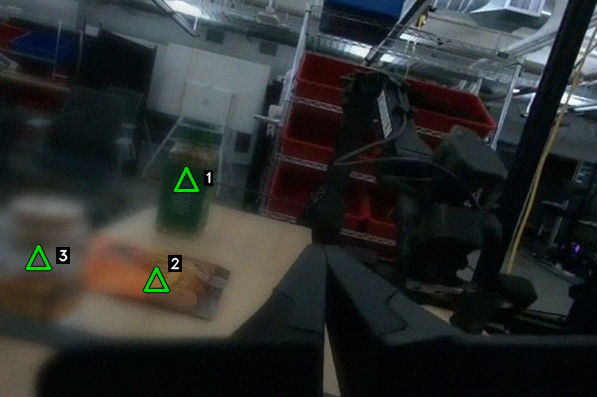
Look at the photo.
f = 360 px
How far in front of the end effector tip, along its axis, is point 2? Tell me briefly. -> 12.0 centimeters more.
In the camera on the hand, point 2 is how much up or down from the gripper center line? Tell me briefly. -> Nudge it 8.2 centimeters down.
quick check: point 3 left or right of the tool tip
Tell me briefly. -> Left, no doubt.
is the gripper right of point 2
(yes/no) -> Yes
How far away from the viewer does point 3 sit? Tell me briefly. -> Approximately 17.3 centimeters.
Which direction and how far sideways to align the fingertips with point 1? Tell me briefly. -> Roughly 11.6 centimeters left.
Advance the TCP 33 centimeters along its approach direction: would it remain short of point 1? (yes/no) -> No
